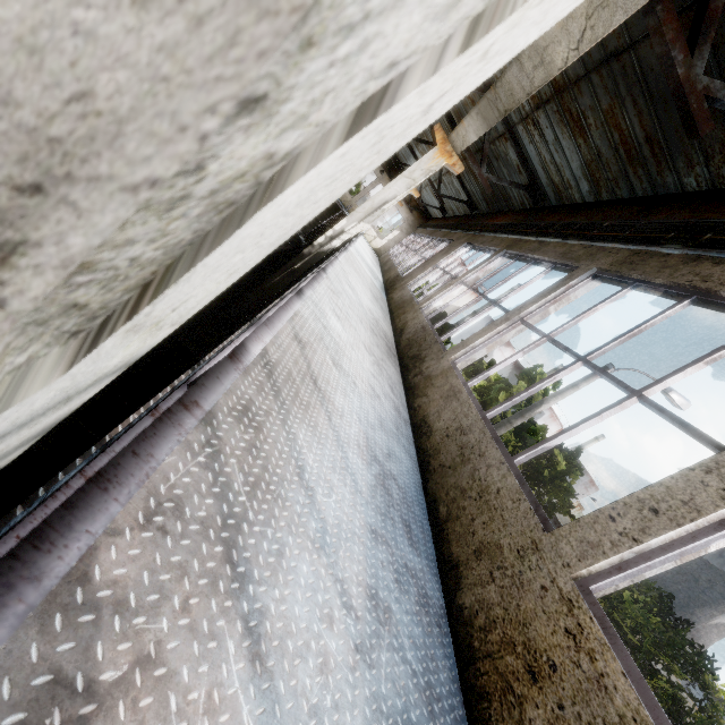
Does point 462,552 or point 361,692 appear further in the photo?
point 462,552

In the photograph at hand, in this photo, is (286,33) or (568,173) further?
(568,173)

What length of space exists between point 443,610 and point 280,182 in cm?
313

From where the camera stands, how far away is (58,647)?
830 mm

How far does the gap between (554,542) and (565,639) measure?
62 centimetres

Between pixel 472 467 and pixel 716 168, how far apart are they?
5.56 meters

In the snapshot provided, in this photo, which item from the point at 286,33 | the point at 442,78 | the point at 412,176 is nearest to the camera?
the point at 286,33

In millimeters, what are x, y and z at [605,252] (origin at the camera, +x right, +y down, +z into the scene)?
(3891, -1769, 5805)

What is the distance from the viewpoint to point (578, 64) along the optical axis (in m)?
6.29

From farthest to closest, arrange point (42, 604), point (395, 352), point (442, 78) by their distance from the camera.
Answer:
point (395, 352), point (42, 604), point (442, 78)

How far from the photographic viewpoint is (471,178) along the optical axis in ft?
49.2

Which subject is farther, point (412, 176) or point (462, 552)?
point (412, 176)

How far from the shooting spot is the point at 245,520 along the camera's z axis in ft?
5.00

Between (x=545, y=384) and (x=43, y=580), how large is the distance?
4.63 metres

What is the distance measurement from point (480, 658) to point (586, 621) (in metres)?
0.69

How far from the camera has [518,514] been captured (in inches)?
117

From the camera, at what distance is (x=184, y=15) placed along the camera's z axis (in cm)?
26

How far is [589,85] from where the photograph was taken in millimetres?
6332

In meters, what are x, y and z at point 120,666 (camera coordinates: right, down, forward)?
(-0.60, 0.76, 0.91)

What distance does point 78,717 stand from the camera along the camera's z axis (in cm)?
79

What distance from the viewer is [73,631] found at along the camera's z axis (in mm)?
867

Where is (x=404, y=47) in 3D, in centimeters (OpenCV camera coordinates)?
(4, -30, 35)

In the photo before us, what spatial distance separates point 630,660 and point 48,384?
9.29ft
